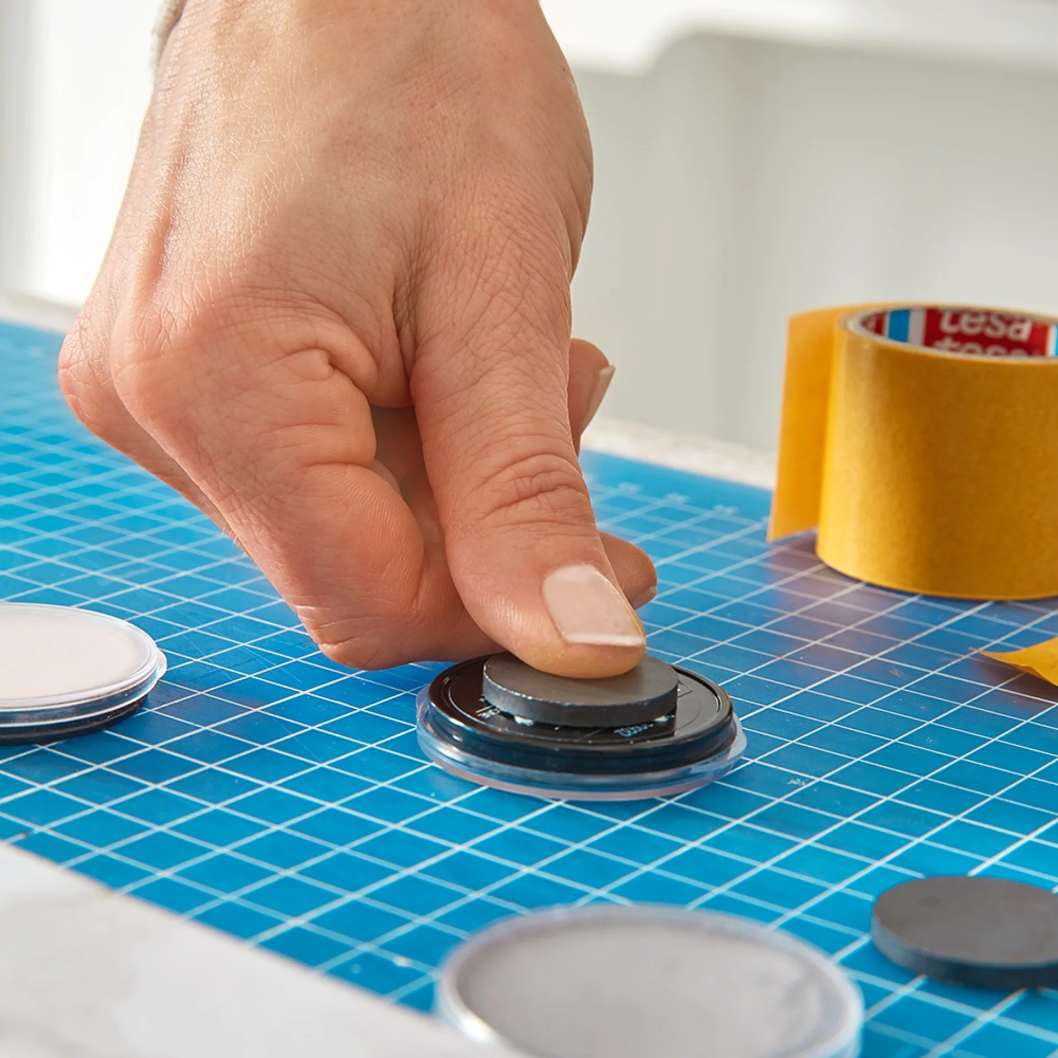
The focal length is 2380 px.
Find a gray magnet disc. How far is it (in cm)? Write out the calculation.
Pixel: (581, 694)
Edge pixels: (481, 690), (674, 699)
Span in the image = sqrt((674 - 481)**2 + (699 - 690)**2) = 193 px
True span ~ 3.0 cm
Depth = focal length * true span / span in the image = 2380 * 3.0 / 193 = 37.0 cm
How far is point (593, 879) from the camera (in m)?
0.337
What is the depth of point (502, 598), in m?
0.385
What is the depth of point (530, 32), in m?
0.425
